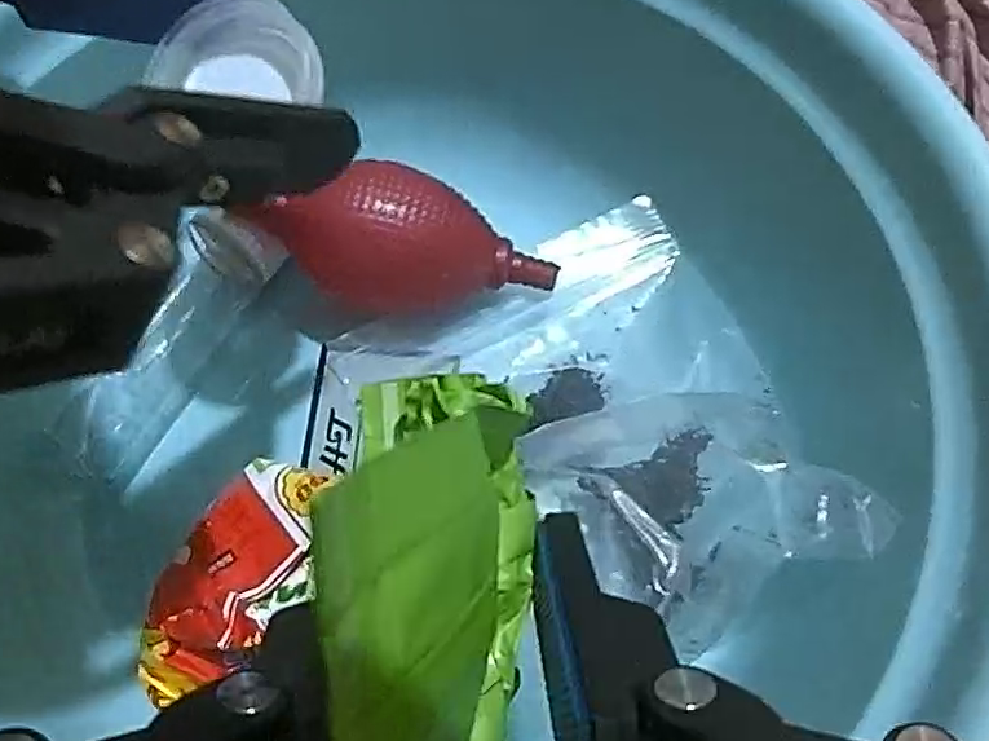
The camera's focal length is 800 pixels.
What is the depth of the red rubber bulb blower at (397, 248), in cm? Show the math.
True size ≈ 4.3 cm
Edge pixels: (348, 313), (447, 185)
Apparent size = √((447 − 348)² + (313 − 185)²) = 162 px
Depth = focal length × true size / apparent size = 800 × 4.3 / 162 = 21.2 cm
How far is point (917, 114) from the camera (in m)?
0.141
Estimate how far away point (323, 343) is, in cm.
21.9
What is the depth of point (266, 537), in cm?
15.4
